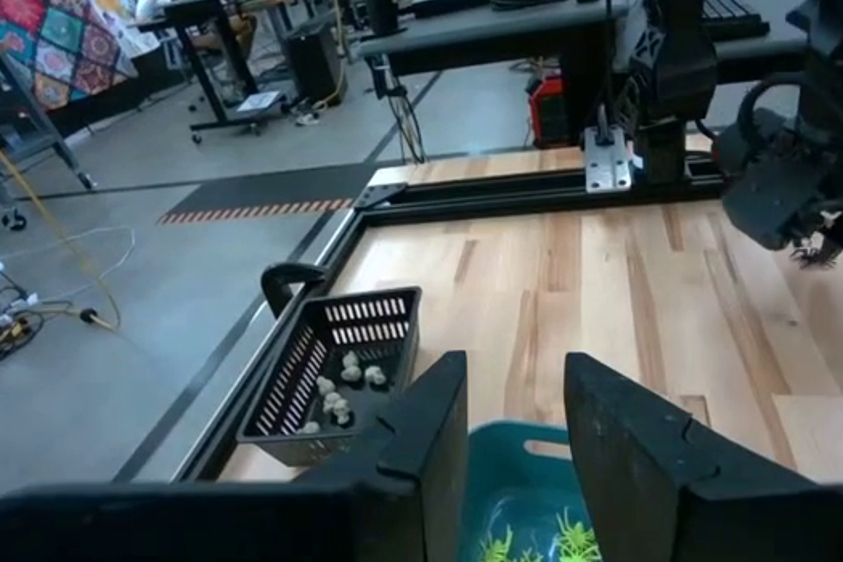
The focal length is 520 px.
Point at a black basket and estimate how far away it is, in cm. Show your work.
Location: (363, 325)
Opposite edges: (294, 464), (380, 291)
Apparent size = √((380 − 294)² + (464 − 291)²) = 193 px
True size ≈ 15.8 cm
Distance from the camera = focal length × true size ÷ apparent size = 520 × 15.8 ÷ 193 = 42.6 cm
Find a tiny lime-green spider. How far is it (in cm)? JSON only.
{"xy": [578, 545], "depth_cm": 29.5}
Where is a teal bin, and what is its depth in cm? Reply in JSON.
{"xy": [521, 482], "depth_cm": 32.8}
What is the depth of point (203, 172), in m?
3.540
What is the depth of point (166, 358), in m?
1.972
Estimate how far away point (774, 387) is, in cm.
36.4
